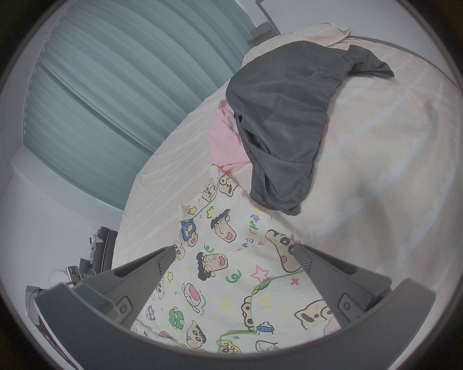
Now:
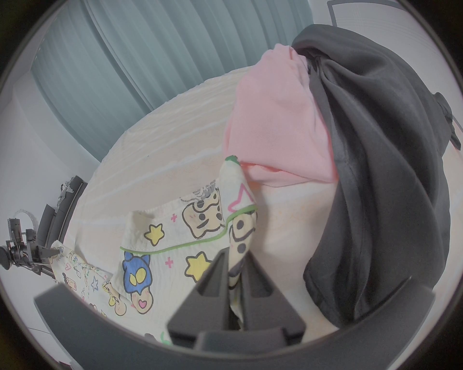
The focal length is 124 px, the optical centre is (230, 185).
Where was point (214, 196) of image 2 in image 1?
[211, 183]
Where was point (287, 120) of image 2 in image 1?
[229, 144]
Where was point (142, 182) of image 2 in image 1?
[176, 197]
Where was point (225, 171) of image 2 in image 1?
[212, 170]
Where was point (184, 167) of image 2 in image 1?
[197, 179]
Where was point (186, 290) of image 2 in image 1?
[209, 223]
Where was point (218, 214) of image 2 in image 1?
[214, 188]
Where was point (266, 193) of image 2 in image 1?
[232, 174]
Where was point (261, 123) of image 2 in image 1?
[221, 149]
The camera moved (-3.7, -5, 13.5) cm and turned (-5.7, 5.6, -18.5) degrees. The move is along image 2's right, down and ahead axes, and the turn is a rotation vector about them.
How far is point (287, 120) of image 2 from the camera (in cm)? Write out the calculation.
Match in image 1: (229, 144)
Lens distortion: too large to triangulate
Depth ≈ 7.9 cm
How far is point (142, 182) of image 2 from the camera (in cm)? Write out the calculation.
Match in image 1: (176, 197)
Lens distortion: too large to triangulate
Depth ≈ 17.9 cm
